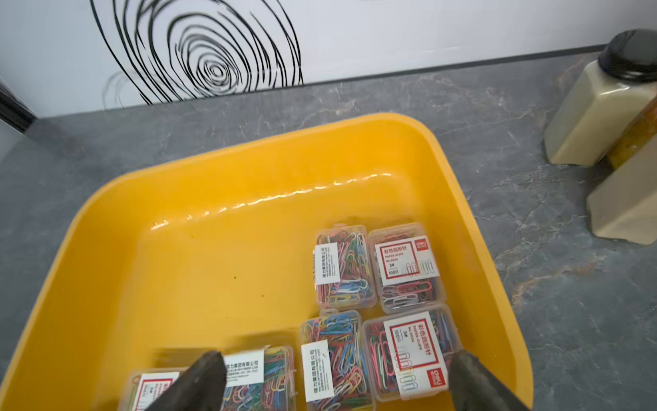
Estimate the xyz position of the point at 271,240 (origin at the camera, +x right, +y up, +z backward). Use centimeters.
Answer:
(-6.0, -3.5, -28.8)

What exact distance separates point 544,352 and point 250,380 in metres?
0.227

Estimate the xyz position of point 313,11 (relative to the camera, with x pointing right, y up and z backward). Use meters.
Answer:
(-0.021, 0.252, -0.380)

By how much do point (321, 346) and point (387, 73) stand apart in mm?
382

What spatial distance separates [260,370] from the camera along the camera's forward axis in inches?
8.21

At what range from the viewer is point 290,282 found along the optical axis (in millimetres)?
262

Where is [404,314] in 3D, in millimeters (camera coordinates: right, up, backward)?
(60, -80, -208)

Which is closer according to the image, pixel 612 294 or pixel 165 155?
pixel 612 294

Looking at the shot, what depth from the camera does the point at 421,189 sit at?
0.873 feet

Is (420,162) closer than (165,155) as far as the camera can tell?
Yes

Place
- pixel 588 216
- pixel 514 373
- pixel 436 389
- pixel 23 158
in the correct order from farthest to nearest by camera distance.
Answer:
pixel 23 158, pixel 588 216, pixel 436 389, pixel 514 373

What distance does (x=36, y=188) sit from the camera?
42.8cm

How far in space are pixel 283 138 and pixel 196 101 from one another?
27.7cm

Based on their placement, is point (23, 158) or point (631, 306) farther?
point (23, 158)

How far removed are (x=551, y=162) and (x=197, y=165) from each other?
36.5 centimetres

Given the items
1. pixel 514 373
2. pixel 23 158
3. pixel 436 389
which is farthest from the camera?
pixel 23 158

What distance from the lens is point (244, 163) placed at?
28.4 cm

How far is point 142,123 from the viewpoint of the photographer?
45.9cm

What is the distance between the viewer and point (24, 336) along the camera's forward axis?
0.695 ft

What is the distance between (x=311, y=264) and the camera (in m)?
0.267

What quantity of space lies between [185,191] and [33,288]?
22.3 cm

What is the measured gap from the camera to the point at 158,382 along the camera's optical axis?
0.219 m

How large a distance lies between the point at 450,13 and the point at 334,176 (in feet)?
0.882
